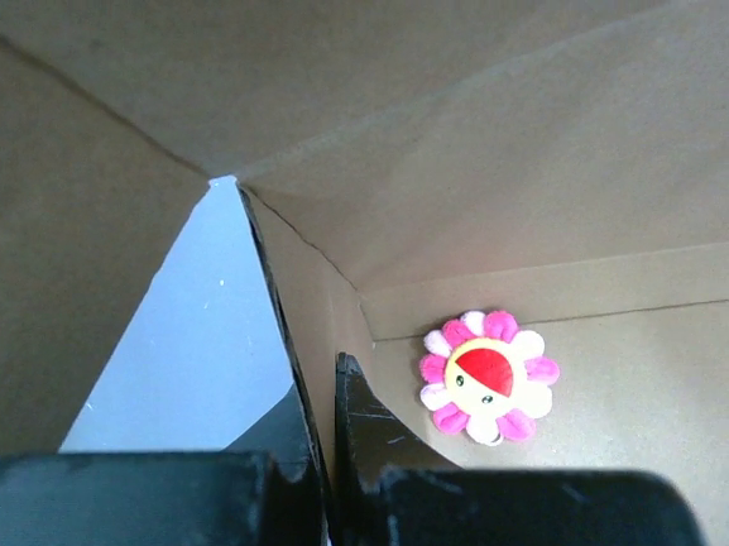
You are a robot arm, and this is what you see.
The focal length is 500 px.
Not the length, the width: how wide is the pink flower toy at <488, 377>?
6.4 cm.
